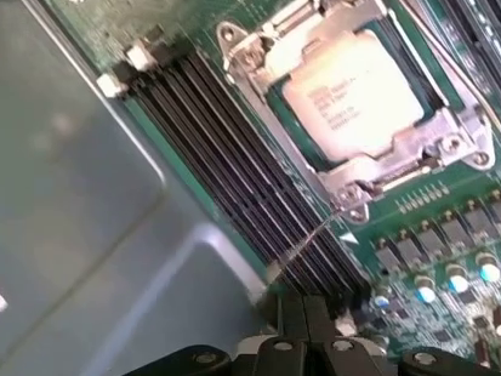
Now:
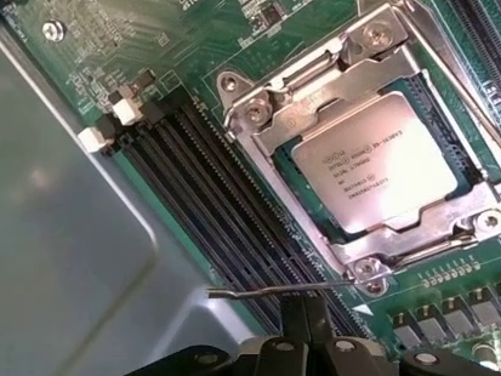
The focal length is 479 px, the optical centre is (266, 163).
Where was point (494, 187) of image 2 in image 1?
[455, 113]
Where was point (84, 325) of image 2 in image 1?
[105, 240]
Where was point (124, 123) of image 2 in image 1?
[138, 68]
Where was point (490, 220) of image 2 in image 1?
[453, 144]
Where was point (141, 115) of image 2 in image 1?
[153, 60]
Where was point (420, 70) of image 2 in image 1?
[387, 12]
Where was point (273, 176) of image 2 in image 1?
[266, 114]
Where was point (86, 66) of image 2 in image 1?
[103, 23]
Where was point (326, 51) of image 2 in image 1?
out of view
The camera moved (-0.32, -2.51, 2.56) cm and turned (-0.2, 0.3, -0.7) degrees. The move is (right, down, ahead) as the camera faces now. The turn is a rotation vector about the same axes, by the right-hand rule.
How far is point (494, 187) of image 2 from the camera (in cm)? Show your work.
In image 1: (455, 113)
Lens distortion: small
Corrected for the turn = (455, 113) rotated by (0.2, -0.3, 0.7) degrees = (453, 114)
Parallax in y = 114 − 187 = -73 px
Pixels from centre = 114 − 163 = -49 px
Depth = (focal length × move down − pixels from centre × move ahead) / parallax = (479 × (-2.51) − (-49) × 2.56) / (-73) = (-1202.29 − (-125.44)) / (-73) = -1076.85 / (-73) = 14.8 cm
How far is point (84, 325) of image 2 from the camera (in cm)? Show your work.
In image 1: (105, 240)
Lens distortion: small
Corrected for the turn = (105, 240) rotated by (0.2, -0.3, 0.7) degrees = (101, 236)
Parallax in y = 236 − 325 = -89 px
Pixels from centre = 236 − 163 = 73 px
Depth = (focal length × move down − pixels from centre × move ahead) / parallax = (479 × (-2.51) − 73 × 2.56) / (-89) = (-1202.29 − 186.88) / (-89) = -1389.17 / (-89) = 15.6 cm
